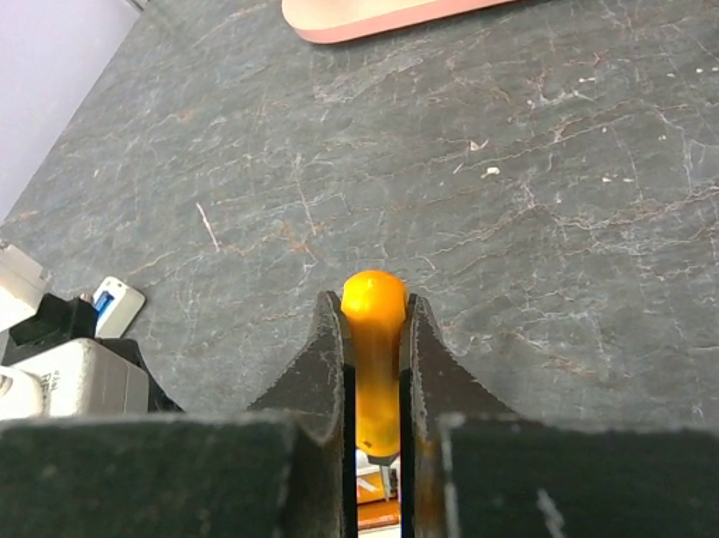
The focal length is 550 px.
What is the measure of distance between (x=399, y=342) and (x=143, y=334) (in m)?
0.326

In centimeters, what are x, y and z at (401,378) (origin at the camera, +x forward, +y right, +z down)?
(13.0, 1.0, 2.5)

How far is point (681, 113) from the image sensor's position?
0.265 metres

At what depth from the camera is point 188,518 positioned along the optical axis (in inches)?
1.42

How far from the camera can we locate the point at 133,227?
0.492m

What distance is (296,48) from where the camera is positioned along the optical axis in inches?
19.55

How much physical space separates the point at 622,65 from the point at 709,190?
3.90 inches

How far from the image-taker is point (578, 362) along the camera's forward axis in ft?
0.777

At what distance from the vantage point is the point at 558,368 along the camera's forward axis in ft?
0.789

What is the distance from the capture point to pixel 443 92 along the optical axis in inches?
14.40

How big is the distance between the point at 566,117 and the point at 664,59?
59 millimetres

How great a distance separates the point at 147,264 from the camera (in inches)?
17.77

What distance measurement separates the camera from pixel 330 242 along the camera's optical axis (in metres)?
0.352

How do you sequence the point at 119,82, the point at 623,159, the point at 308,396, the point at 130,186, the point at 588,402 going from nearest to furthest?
the point at 308,396 < the point at 588,402 < the point at 623,159 < the point at 130,186 < the point at 119,82

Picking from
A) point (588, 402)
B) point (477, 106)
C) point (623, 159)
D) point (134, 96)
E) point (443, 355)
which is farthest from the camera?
point (134, 96)

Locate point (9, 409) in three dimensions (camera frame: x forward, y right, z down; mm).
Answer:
(135, -83, 33)

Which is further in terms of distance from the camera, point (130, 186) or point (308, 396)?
point (130, 186)

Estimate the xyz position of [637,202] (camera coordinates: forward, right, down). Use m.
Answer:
(0.256, 0.134, -0.032)

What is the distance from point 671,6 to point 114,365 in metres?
0.336

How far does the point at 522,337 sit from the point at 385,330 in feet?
0.491

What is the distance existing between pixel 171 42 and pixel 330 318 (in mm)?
640

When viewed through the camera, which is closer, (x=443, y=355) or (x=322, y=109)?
(x=443, y=355)

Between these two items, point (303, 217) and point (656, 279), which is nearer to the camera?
point (656, 279)
